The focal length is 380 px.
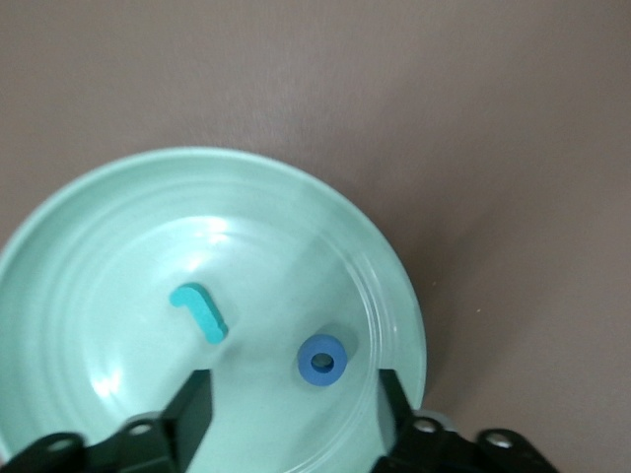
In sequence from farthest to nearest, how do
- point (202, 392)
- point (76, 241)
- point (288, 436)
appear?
point (288, 436)
point (76, 241)
point (202, 392)

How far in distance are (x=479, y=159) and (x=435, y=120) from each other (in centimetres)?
3.0

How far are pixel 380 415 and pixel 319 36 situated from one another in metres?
0.17

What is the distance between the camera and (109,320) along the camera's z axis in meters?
0.19

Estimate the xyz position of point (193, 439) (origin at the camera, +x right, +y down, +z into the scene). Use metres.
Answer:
(-0.044, 0.070, 0.134)

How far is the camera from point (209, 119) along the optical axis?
182 millimetres

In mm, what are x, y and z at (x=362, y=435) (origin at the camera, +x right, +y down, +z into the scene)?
(22, 98, 191)

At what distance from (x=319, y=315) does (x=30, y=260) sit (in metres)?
0.13

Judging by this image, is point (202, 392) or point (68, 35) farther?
point (68, 35)

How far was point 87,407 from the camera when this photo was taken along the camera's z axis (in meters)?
0.19

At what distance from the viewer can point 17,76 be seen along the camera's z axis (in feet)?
0.58

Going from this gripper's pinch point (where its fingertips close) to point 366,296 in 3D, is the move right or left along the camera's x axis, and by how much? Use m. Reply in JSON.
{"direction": "right", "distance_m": 0.033}

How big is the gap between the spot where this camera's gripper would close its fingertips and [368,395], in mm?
46

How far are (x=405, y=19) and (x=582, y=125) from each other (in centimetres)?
10.3

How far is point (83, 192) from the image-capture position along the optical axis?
162 millimetres

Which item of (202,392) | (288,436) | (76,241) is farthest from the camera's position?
(288,436)

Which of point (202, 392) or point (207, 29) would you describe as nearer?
point (202, 392)

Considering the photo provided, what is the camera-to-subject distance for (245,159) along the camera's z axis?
0.16m

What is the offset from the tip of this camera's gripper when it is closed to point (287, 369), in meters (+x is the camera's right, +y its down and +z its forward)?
(-0.005, 0.002, 0.028)

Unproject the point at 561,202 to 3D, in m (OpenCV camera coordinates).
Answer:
(0.125, -0.020, 0.195)

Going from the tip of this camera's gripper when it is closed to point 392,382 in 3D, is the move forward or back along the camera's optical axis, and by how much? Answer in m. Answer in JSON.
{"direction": "back", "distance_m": 0.023}

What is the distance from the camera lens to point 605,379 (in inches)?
8.21

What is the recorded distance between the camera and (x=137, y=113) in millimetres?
180

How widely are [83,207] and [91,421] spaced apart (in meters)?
0.11

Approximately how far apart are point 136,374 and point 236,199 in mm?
102

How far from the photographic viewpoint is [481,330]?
202mm

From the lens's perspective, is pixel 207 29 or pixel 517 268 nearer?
pixel 207 29
